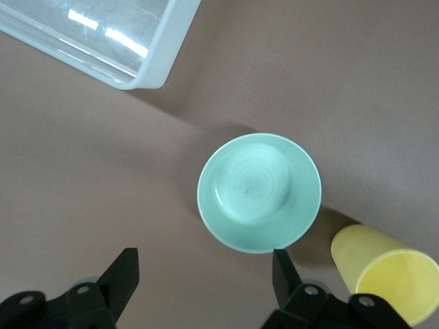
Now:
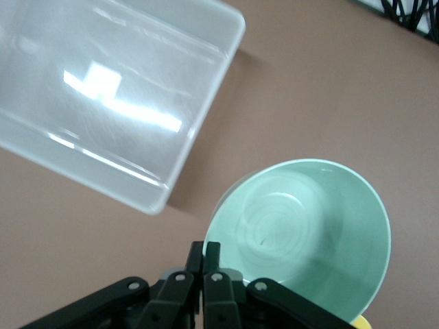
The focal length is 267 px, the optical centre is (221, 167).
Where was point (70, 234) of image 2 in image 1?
[27, 143]
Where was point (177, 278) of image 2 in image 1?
on the gripper
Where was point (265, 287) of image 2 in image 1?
on the gripper
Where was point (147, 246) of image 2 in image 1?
[129, 163]
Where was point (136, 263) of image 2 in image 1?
[115, 185]
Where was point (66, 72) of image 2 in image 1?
out of view
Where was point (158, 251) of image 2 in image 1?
[145, 171]
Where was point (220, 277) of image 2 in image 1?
on the gripper
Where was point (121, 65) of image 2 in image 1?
out of view
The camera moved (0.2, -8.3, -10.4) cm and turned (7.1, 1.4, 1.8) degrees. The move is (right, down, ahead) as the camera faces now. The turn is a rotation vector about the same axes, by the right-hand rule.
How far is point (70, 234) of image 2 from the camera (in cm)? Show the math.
Same point in image 1: (27, 143)
Lens distortion: small
Corrected for the turn = (27, 143) rotated by (-7.1, -1.4, -1.8) degrees = (17, 182)
Shift in x = 17 - 70 = -53 px
Pixels from centre = 17 - 221 = -204 px
Depth = (focal length * move right - pixels from centre * move ahead) / shift = (267 * 0.2 - (-204) * (-10.4)) / (-53) = (53.4 - 2121.6) / (-53) = -2068.2 / (-53) = 39.0 cm
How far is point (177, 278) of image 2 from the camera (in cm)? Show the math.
Same point in image 1: it moves with the camera, so can't triangulate
Depth by eye ≈ 11.7 cm
